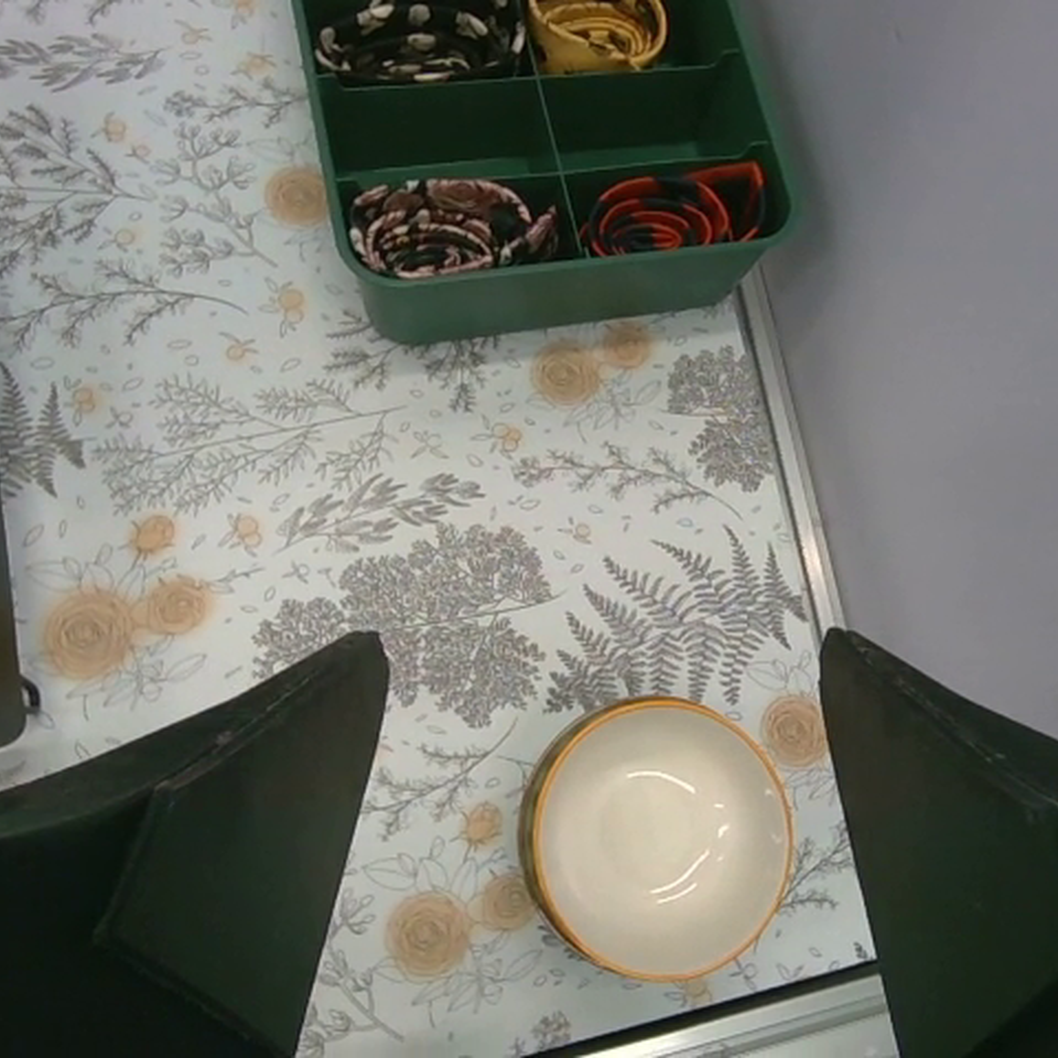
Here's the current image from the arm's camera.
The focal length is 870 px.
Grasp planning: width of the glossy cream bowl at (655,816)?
117 millimeters

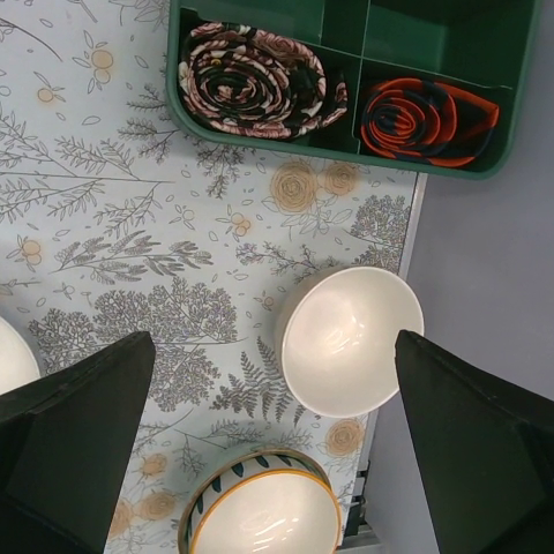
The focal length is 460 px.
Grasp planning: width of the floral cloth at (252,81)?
60 millimeters

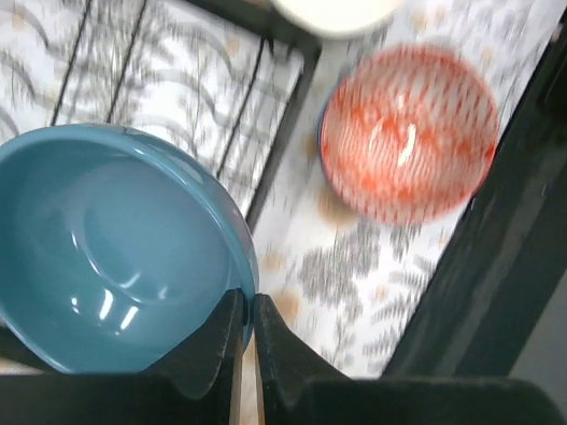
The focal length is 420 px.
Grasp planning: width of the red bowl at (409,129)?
120 millimeters

